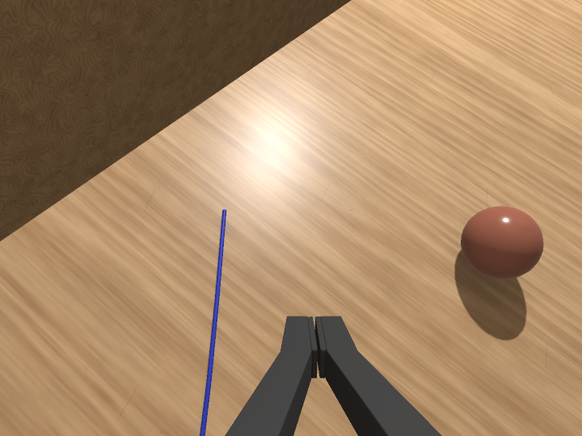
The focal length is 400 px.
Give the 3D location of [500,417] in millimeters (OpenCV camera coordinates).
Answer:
(168, 160, 323)

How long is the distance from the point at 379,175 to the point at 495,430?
0.812 ft

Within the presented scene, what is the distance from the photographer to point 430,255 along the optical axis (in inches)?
15.24

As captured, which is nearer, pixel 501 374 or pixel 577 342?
pixel 501 374

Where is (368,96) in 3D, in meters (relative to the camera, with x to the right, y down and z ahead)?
(0.092, -0.146, 0.483)

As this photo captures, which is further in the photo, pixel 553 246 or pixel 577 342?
pixel 553 246

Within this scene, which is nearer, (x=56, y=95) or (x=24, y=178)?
(x=56, y=95)

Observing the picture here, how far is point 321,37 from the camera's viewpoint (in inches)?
20.57

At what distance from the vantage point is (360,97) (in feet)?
1.574

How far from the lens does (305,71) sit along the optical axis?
19.07 inches

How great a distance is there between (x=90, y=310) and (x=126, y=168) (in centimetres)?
13.4

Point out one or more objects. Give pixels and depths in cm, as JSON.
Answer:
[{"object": "ball", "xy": [502, 242], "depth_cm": 33.8}]

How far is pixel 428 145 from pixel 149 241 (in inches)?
12.55

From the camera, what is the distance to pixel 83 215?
34.3 cm

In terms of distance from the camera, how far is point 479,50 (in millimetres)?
574

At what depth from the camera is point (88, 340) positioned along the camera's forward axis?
29.6cm

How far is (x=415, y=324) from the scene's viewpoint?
34.9cm

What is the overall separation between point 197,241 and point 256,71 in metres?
0.229
